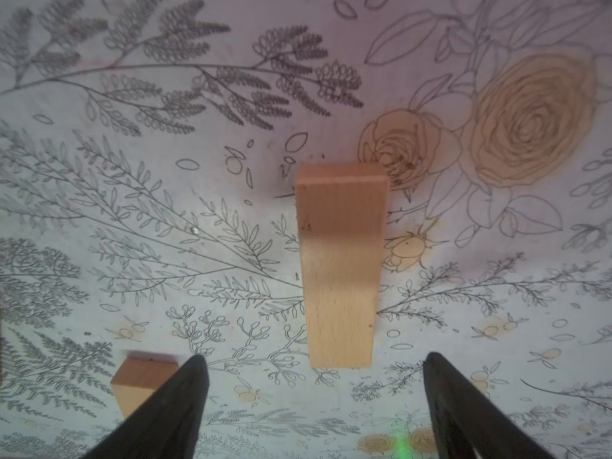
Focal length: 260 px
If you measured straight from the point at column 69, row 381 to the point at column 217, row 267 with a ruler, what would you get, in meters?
0.149 meters

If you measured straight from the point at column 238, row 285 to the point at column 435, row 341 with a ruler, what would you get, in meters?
0.106 meters

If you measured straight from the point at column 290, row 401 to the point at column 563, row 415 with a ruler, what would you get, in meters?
0.182 meters

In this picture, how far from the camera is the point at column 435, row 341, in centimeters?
13.6 centimeters

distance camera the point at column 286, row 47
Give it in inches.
2.9 inches

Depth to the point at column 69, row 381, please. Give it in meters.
0.175 meters

